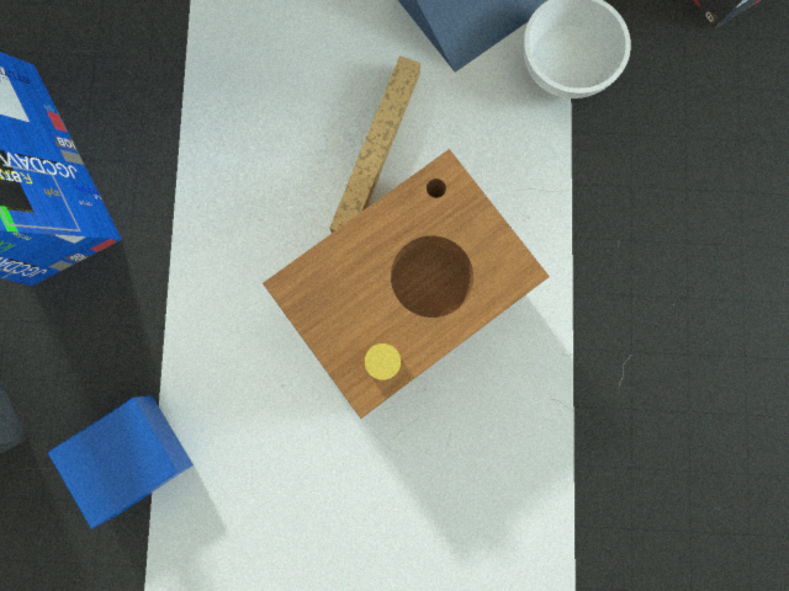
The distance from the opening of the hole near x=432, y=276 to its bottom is 2 centimetres.
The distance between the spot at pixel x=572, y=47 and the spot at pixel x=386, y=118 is 12 centimetres.
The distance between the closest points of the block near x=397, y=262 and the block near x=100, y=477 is 9 centimetres.
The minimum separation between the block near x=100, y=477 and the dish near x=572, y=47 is 27 centimetres.
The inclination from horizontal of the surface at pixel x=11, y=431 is 90°.
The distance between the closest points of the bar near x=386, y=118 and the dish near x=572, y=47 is 6 centimetres.
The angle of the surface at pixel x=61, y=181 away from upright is 19°.
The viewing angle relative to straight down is 7°.
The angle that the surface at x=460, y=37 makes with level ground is 28°.
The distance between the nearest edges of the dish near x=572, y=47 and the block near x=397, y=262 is 8 centimetres.
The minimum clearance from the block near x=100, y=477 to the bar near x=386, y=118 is 13 centimetres.
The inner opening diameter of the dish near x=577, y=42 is 5 centimetres.
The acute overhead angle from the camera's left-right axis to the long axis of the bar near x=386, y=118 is 69°.
